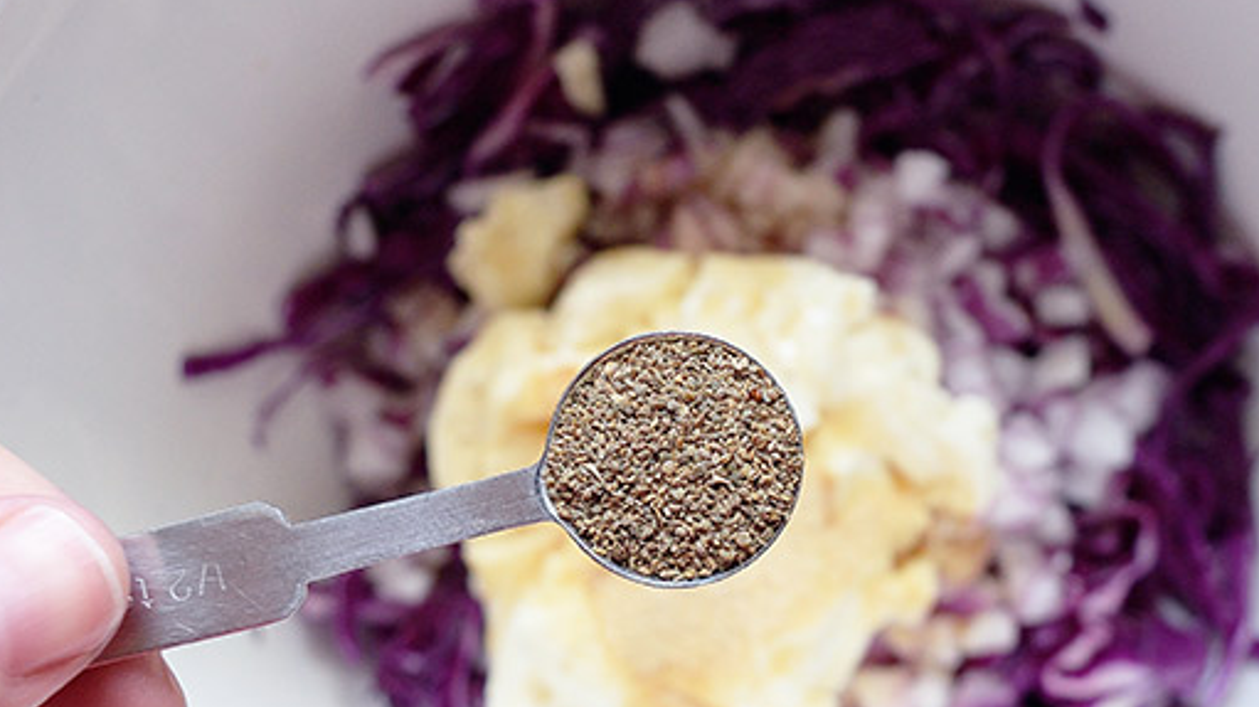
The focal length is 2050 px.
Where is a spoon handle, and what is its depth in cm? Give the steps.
Location: (294, 555)
Opposite edges: (107, 644), (535, 491)
Apparent size = √((535 - 107)² + (644 - 491)²) = 455 px
Physical size ≈ 4.1 cm
Depth = focal length × physical size / apparent size = 2050 × 4.1 / 455 = 18.5 cm
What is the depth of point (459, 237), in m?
0.24
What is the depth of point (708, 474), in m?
0.21
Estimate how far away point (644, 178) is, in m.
0.25
